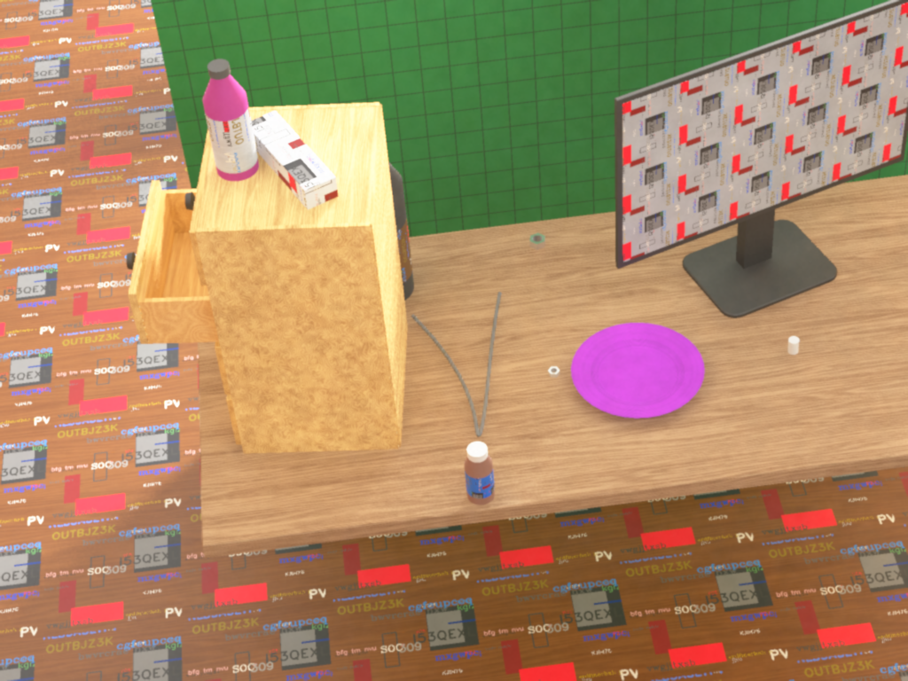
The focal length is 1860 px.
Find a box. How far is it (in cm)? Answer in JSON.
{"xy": [293, 160], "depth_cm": 262.9}
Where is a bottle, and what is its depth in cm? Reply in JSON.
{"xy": [230, 124], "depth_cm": 259.1}
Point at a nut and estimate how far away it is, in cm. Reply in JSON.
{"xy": [539, 238], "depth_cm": 321.7}
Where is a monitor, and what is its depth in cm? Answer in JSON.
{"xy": [759, 152], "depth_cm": 294.2}
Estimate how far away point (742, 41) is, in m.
3.338
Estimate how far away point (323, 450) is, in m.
2.906
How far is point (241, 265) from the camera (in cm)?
263.3
